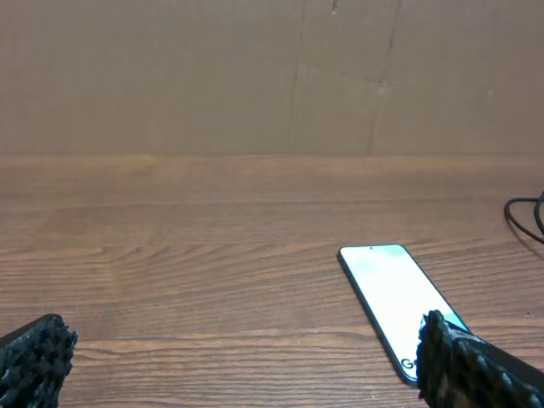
**Question:** What's the camera's distance to the spot at 138,91 (inches)? Tell me briefly.
**Answer:** 21.8 inches or so.

**Question:** What distance separates the spot at 283,251 from the camera (inches)? Tell me briefly.
**Answer:** Its depth is about 15.8 inches.

**Question:** How far away does the spot at 533,35 sit from the point where this was shot (inches)? Tell me briefly.
**Answer:** 24.0 inches or so.

**Question:** Roughly how far is the spot at 414,31 from the spot at 138,91 in the actual scene (inches)? Tell me briefly.
**Answer:** I get 17.1 inches.

**Question:** Say the depth of the spot at 290,292. Measure in inches. Tell me briefly.
**Answer:** Approximately 13.7 inches.

**Question:** How far does the spot at 127,223 lie from the point of view of this shot (inches)? Tell me briefly.
**Answer:** That's 16.7 inches.

